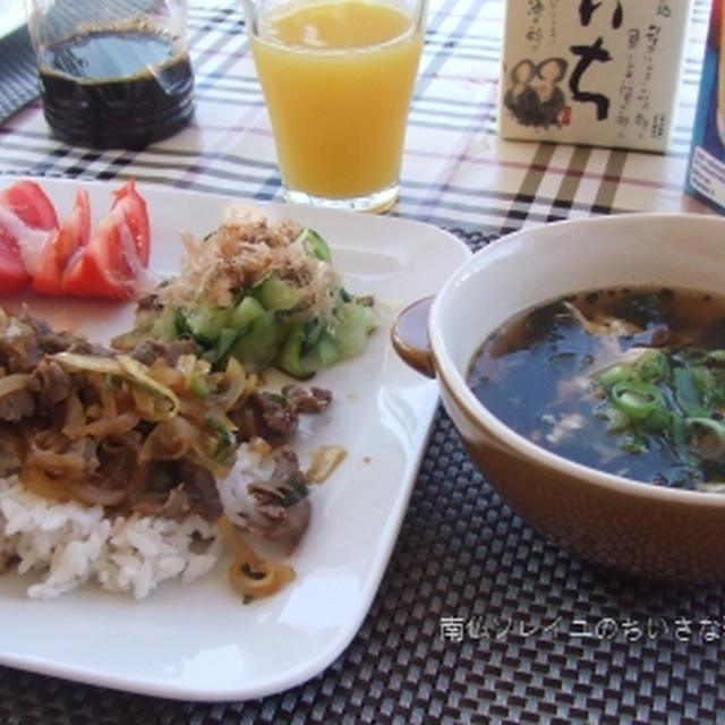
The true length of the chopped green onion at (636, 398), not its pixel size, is 16 mm.
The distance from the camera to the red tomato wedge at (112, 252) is 672 mm.
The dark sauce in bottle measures 73 mm across.
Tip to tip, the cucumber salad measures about 90 mm.
